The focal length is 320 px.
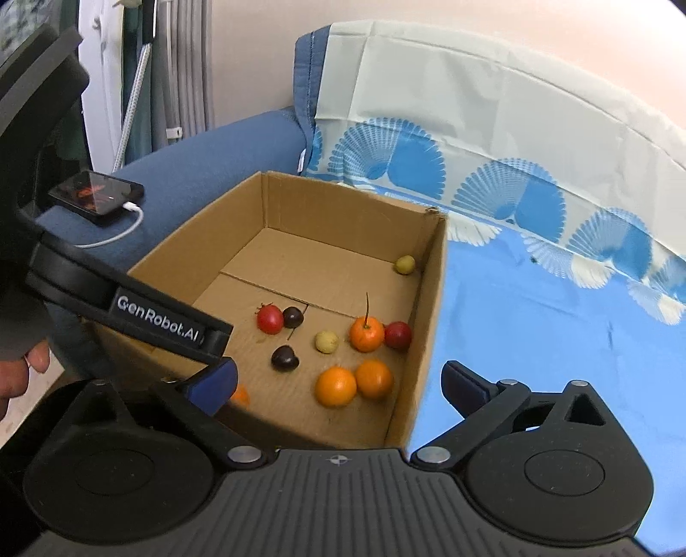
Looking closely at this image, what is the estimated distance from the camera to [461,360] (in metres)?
0.384

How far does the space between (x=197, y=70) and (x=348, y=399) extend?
1051mm

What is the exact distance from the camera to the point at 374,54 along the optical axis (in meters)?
0.560

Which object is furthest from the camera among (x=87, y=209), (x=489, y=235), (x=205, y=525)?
(x=489, y=235)

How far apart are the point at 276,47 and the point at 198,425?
102.5 centimetres

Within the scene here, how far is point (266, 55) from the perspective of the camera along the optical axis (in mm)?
775

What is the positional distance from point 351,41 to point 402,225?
481mm

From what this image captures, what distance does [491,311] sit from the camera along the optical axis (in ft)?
1.488

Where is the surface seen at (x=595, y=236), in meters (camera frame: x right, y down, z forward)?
(0.596, -0.118, 0.568)

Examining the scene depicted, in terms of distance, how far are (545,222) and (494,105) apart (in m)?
0.280

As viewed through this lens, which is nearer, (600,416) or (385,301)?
(600,416)

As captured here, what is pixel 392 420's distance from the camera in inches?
10.66

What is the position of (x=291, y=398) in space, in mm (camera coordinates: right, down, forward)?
(-47, 109, 297)

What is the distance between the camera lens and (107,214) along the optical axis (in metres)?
0.275

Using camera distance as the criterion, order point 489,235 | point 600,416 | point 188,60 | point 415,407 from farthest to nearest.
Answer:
point 188,60
point 489,235
point 415,407
point 600,416

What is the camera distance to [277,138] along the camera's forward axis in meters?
0.592

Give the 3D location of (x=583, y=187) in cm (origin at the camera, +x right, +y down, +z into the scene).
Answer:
(54.3, -22.1, 53.8)

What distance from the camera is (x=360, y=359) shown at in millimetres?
344

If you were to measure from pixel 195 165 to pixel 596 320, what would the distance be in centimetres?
72.7

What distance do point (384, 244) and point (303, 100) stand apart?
0.440 metres

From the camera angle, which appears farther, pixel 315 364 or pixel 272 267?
pixel 272 267

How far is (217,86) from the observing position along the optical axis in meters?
0.886

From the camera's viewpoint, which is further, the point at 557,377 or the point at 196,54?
the point at 196,54
